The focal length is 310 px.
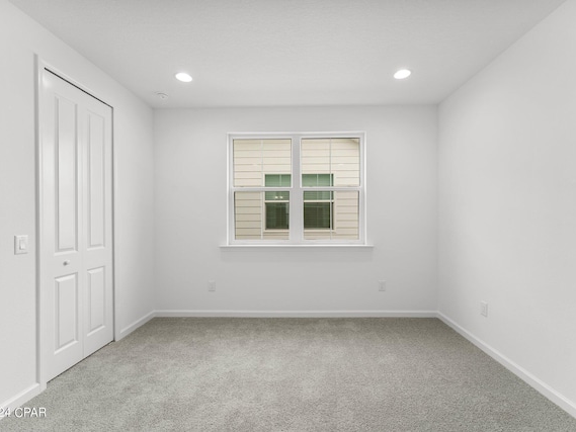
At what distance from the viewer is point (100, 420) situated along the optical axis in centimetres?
191

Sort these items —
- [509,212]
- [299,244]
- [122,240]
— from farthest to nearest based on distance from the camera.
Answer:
[299,244] → [122,240] → [509,212]

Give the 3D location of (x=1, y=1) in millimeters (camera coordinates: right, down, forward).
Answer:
(-1761, -1321, 1975)

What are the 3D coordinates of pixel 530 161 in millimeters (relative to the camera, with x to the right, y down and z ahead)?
(1785, -401, 2229)

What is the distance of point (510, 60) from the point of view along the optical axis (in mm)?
2413

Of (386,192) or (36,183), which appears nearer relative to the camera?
(36,183)

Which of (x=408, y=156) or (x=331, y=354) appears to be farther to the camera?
(x=408, y=156)

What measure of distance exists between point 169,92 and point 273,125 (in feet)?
3.97

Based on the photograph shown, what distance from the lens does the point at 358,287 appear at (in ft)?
12.4

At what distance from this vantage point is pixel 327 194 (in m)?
3.97

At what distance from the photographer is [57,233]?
2439 mm

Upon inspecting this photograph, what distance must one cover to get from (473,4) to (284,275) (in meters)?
3.06

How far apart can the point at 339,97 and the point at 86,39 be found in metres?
2.38

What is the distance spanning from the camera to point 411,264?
374cm

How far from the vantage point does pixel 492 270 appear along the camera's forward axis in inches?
105

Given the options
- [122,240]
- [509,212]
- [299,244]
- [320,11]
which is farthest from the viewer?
[299,244]

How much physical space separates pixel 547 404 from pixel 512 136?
192cm

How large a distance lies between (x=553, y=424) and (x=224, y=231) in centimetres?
332

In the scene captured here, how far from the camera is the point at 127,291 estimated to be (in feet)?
11.0

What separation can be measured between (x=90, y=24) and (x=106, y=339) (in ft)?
8.79

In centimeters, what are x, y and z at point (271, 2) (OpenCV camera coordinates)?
(-10, -135, 197)

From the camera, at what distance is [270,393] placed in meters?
2.17
